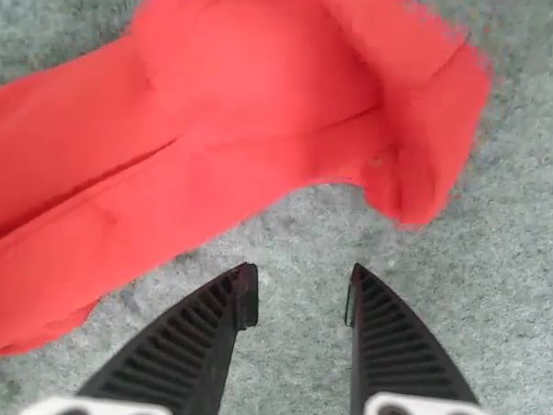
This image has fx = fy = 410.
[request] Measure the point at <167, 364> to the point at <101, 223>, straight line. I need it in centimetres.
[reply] 12.1 centimetres
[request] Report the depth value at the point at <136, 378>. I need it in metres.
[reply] Maybe 0.083 metres.
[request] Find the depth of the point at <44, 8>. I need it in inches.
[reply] Roughly 6.7 inches from the viewpoint.
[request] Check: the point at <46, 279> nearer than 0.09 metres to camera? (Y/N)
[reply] N.
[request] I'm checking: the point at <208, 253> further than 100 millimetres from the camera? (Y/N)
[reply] Y.
